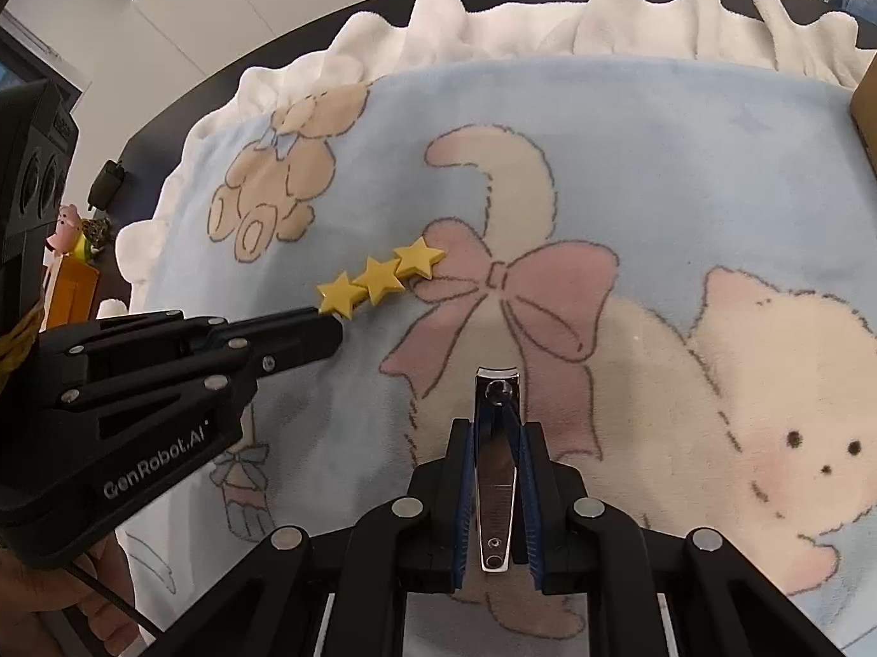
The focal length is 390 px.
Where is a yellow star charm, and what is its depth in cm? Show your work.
Position in the image: (418, 258)
Edge pixels: (404, 277), (425, 243)
Size in the image = √((425 − 404)² + (277 − 243)²) = 40 px
True size ≈ 1.6 cm
Distance = focal length × true size / size in the image = 390 × 1.6 / 40 = 15.6 cm
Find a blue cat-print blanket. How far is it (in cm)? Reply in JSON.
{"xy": [672, 241], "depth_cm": 12.8}
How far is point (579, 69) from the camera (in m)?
0.155
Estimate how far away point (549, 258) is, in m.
0.138
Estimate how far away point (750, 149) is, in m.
0.128
